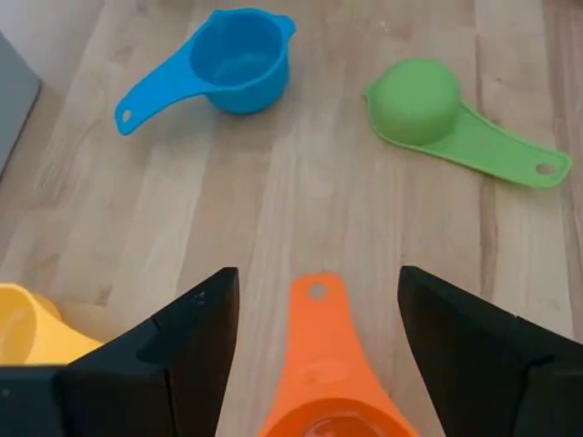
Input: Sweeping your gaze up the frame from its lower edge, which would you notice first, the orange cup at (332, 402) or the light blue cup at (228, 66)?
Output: The orange cup.
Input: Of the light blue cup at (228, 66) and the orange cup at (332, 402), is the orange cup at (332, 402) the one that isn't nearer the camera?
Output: No.
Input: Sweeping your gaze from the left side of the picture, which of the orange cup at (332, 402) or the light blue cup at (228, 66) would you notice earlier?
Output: The light blue cup.
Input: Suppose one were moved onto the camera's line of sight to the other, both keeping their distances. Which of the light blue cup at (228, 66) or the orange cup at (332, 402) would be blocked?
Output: The light blue cup.
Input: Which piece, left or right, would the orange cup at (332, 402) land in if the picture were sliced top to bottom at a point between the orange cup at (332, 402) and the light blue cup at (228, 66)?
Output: Right.
